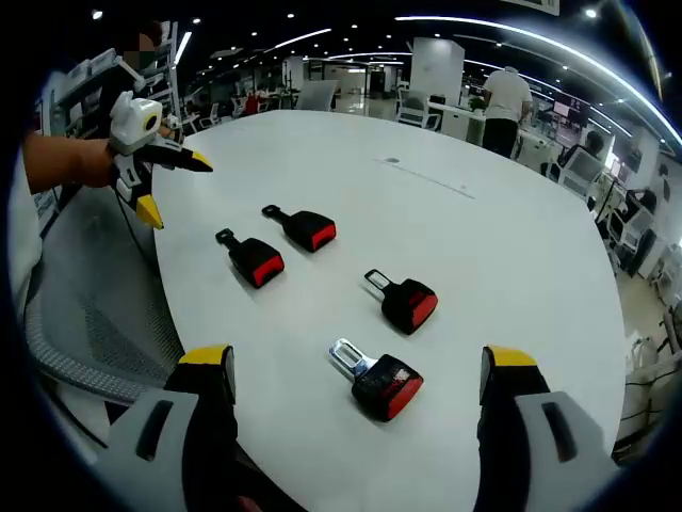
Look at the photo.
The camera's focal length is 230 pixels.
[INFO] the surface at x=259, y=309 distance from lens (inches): 9.5
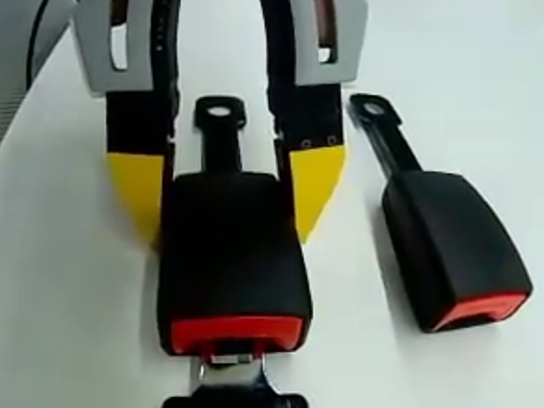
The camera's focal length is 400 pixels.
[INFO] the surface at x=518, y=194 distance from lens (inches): 9.0
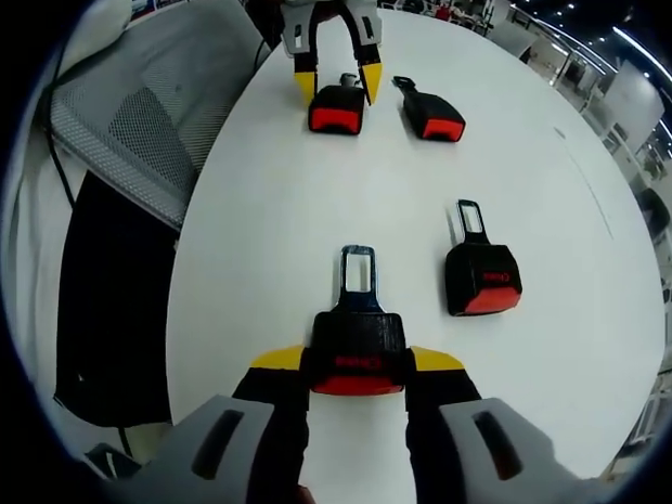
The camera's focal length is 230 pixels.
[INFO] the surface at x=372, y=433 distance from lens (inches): 4.1
